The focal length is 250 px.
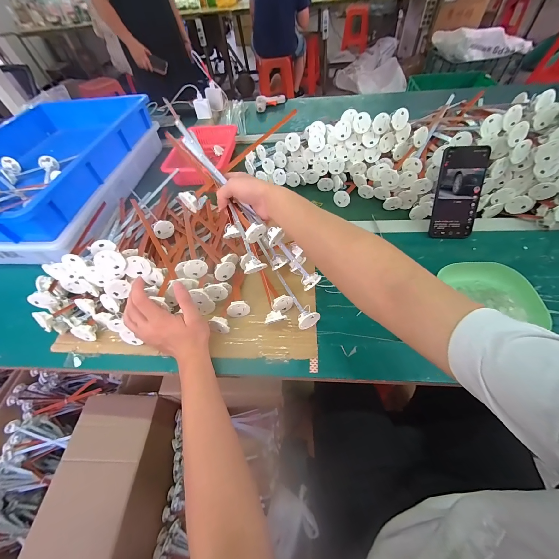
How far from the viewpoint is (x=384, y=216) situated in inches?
23.43

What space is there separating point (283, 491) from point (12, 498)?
93.2 cm

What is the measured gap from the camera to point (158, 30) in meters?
1.350

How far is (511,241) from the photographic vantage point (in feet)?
1.579

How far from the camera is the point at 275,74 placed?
2.188 meters

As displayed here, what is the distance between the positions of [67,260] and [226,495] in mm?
401

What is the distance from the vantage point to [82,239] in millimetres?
520

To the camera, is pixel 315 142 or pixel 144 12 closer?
pixel 315 142

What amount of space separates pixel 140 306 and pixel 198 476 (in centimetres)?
22.3

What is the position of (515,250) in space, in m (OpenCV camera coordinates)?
(0.447, -0.054, 0.468)

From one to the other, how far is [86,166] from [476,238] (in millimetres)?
830

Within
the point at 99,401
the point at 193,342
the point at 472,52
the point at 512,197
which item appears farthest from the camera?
the point at 472,52

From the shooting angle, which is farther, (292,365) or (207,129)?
(207,129)

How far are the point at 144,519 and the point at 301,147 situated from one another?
1060 mm

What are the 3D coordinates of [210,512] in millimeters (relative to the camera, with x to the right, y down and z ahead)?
(-74, 251, 265)

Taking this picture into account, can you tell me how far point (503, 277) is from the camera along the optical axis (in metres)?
0.409

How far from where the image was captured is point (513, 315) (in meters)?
0.393

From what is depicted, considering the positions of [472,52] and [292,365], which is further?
[472,52]

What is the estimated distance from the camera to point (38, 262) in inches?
20.86

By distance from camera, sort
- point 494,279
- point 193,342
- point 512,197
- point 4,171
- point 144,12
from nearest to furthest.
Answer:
point 193,342 → point 494,279 → point 512,197 → point 4,171 → point 144,12

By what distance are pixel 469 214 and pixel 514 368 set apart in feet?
1.314

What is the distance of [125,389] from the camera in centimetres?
80.5

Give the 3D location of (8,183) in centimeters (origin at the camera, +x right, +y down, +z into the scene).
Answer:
(-68.7, -24.3, 62.4)
